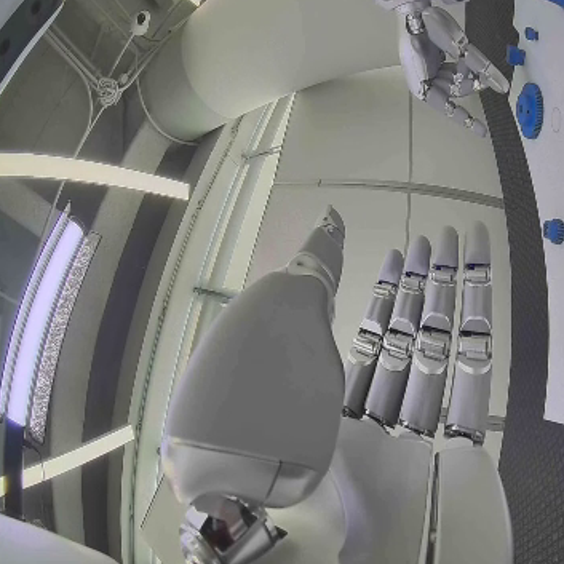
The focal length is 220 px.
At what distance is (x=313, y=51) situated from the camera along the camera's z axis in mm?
1080

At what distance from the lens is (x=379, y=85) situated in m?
1.21

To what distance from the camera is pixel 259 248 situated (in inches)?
51.30

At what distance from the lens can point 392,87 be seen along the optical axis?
115.8 cm

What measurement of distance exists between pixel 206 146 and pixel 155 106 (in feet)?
1.93

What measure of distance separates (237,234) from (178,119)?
1046 mm

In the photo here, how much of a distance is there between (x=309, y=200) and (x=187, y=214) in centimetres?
111.6

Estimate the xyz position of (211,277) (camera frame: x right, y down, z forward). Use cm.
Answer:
(-62.5, -3.7, 189.2)

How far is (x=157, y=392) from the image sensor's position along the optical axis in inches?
63.67

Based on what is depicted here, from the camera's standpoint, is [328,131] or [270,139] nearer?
[328,131]

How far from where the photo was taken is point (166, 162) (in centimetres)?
198.0

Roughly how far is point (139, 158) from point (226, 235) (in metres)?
1.09

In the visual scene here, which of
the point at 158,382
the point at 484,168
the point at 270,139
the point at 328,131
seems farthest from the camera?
the point at 270,139

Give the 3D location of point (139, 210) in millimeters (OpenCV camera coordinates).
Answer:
(-1328, -530, 1774)

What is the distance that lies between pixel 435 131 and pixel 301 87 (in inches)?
37.12

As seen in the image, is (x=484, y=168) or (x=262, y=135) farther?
(x=262, y=135)

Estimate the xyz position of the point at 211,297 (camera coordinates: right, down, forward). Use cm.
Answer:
(-60.7, 10.6, 183.2)

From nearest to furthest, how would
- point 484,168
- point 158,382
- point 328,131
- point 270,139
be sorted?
point 484,168, point 328,131, point 158,382, point 270,139

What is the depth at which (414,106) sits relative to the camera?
1.04 meters

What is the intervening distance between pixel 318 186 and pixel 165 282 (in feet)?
4.34

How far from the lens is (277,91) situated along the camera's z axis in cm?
139.0

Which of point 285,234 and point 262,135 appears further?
point 262,135

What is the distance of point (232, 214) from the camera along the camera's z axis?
197.0 centimetres
